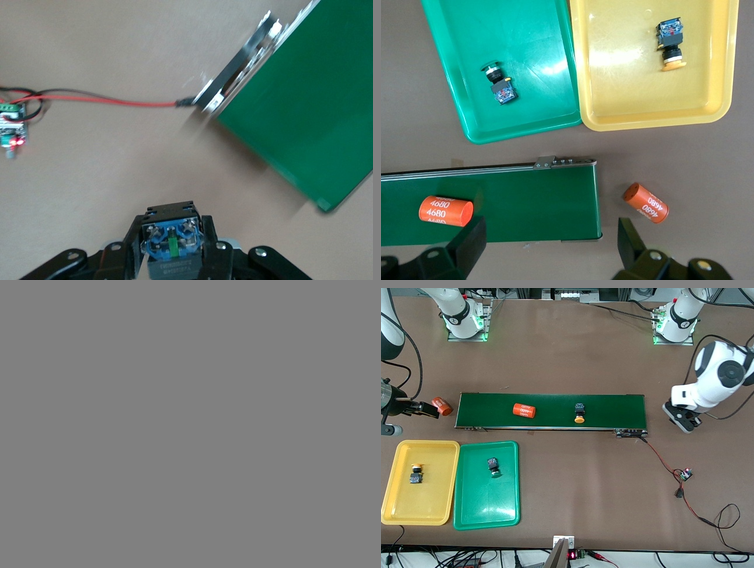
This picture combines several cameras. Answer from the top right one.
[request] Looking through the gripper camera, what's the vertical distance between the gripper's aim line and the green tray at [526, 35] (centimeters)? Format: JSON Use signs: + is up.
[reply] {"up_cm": 22.6}
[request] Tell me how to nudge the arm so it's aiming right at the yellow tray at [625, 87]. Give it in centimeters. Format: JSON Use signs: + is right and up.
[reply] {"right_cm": 12.0, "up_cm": 13.0}
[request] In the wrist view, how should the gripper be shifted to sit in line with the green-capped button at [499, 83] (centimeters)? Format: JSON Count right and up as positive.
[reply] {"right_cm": -11.5, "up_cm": 13.5}
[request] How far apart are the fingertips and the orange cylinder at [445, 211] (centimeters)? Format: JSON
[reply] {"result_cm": 34.5}
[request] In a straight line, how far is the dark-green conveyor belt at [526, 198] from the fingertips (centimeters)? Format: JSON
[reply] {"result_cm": 27.6}
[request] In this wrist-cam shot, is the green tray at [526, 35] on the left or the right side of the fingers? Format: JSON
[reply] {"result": "left"}
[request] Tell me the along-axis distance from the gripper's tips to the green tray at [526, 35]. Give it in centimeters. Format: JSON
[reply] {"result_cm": 28.3}
